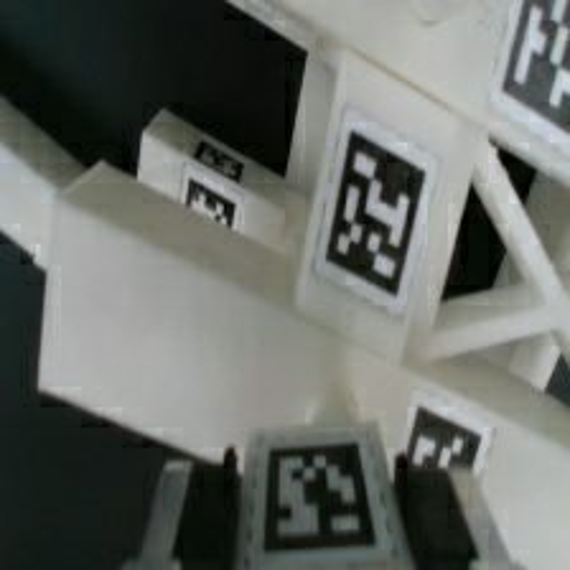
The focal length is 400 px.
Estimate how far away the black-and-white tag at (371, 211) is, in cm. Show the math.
Actual span: about 2.4 cm
Edge pixels: (327, 202), (422, 222)
Span in pixels = sqrt((422 - 327)^2 + (222 - 202)^2) = 97 px
Distance = focal length * actual span / span in pixels = 400 * 2.4 / 97 = 9.9 cm
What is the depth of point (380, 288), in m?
0.105
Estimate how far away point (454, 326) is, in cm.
11.8
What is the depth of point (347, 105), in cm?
9.7
